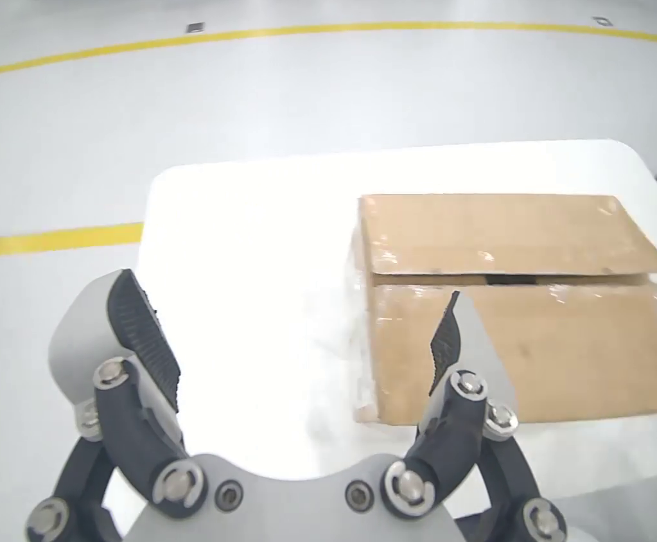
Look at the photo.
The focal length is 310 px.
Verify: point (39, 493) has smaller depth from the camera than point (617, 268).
No.
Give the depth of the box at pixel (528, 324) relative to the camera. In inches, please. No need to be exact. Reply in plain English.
Close to 11 in.
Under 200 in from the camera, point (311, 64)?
Yes.
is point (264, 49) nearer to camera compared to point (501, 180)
No.
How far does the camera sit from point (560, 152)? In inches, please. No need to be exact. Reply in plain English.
The depth is 25 in.
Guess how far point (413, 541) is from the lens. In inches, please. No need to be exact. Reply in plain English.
Approximately 2 in.
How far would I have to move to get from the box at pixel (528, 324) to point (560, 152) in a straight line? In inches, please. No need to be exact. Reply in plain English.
The distance is about 21 in.
